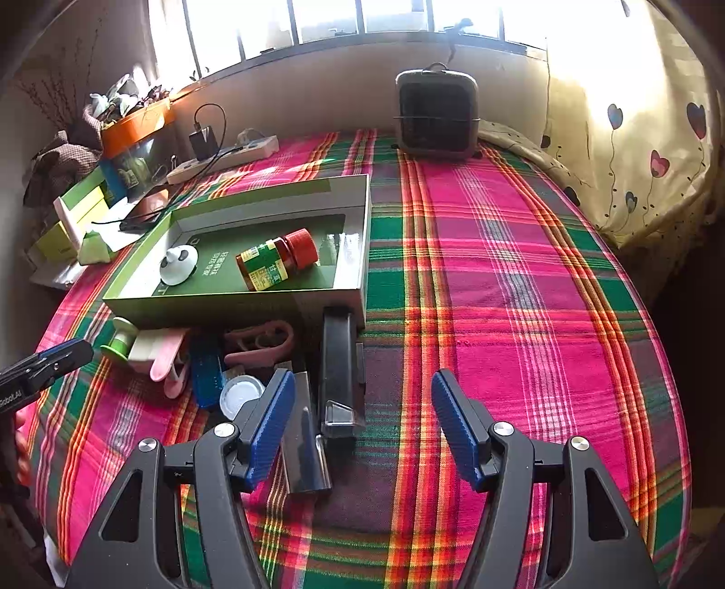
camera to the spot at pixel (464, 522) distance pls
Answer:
92 mm
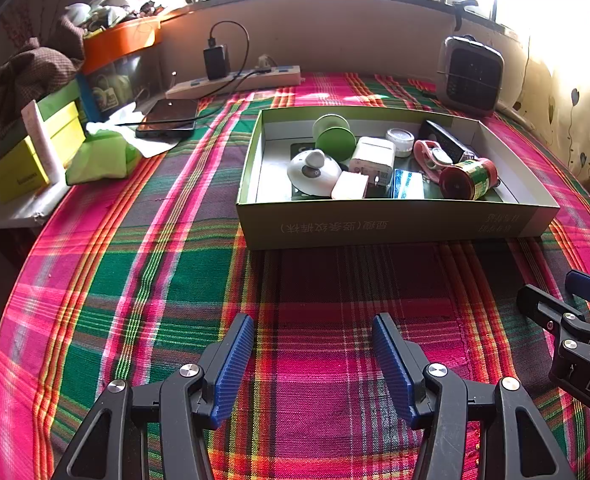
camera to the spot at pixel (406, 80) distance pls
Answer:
455 mm
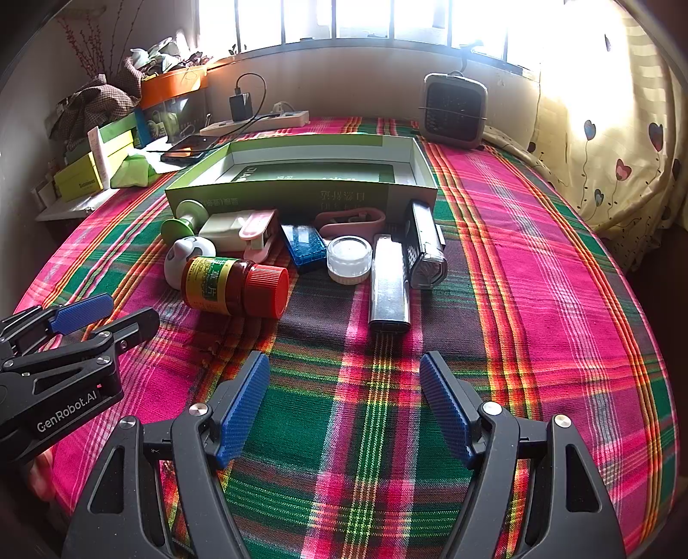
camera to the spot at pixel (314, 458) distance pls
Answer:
92 mm
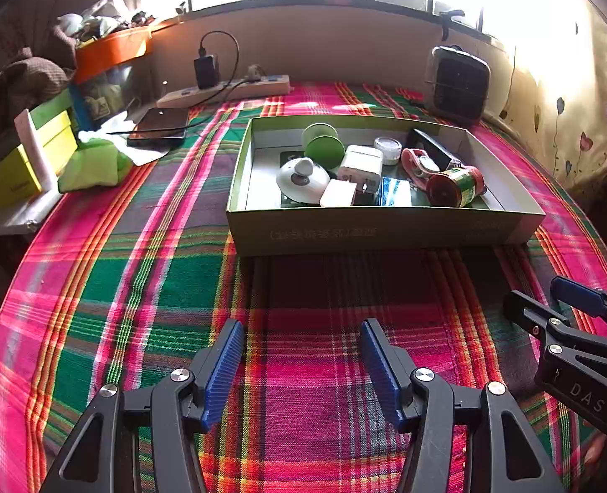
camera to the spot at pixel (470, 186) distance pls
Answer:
164 mm
